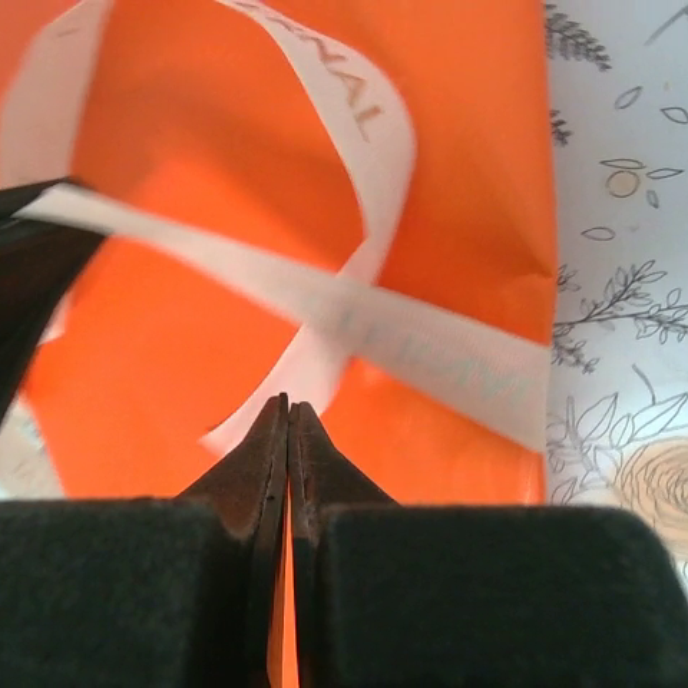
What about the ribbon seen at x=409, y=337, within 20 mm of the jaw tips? Nope
